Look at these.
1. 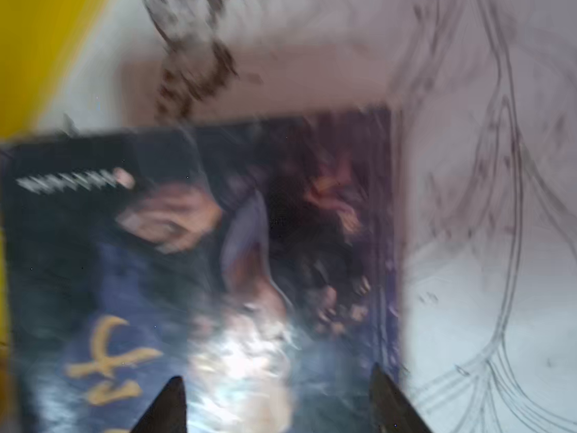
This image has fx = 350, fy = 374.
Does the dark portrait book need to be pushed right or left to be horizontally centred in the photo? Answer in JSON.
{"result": "right"}
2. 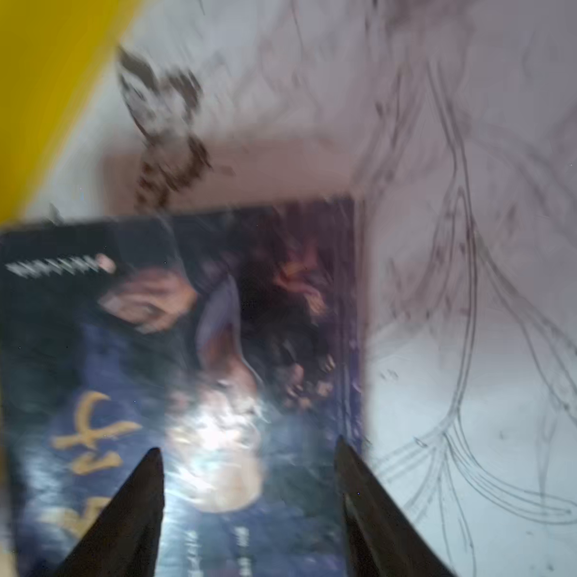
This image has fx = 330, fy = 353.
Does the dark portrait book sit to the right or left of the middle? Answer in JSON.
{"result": "left"}
